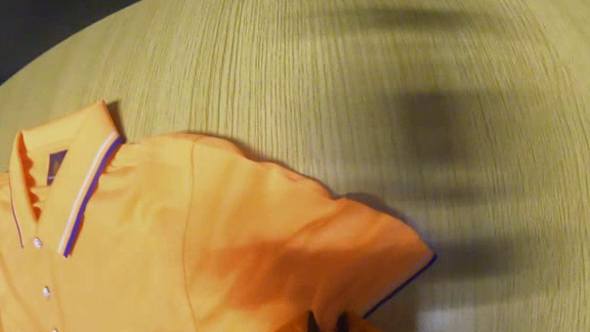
- the spot at pixel (514, 193) z-depth (millimeters): 131
- which farther the light wood-grain table @ (477, 123) or the spot at pixel (434, 35): spot at pixel (434, 35)
- camera range gap the spot at pixel (95, 193) over the spot at pixel (532, 327) (millimeters): 77
- range to the spot at pixel (156, 111) (millimeters): 199
- lens-to-spot at pixel (442, 322) distance (millimeters): 121
- sensor-to-spot at pixel (333, 124) distance (millimeters): 165
- distance from the light wood-grain table @ (477, 123) to the spot at pixel (442, 322) (millimeters): 119
